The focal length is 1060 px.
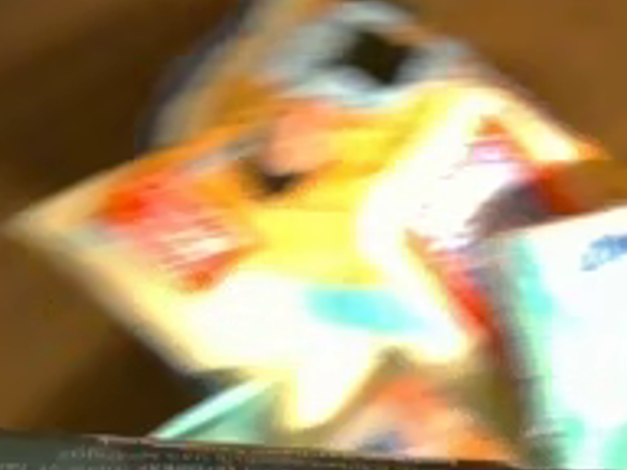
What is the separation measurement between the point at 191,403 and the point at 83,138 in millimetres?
76

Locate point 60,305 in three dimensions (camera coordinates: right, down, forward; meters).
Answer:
(-0.066, 0.018, 0.270)

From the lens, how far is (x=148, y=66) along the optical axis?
29.3 cm

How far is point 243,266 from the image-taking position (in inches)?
8.97

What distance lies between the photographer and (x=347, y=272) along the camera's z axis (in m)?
0.23

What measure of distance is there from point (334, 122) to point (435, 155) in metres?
0.03

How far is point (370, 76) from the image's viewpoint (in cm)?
25.3

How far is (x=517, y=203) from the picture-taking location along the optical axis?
253mm

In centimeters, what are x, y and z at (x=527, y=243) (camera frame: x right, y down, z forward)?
(4.8, 0.2, 24.5)

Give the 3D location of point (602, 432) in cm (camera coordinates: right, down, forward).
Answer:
(6.3, 4.4, 23.6)

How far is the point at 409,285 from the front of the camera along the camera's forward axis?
0.775ft

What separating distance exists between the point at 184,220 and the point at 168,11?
0.307ft

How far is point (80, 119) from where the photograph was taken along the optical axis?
11.19 inches

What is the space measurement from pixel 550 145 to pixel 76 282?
12.3cm

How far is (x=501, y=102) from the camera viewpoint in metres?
0.26

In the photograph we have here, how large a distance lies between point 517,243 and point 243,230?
0.06 m

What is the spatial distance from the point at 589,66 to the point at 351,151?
11.7 centimetres

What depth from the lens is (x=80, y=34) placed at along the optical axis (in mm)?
290
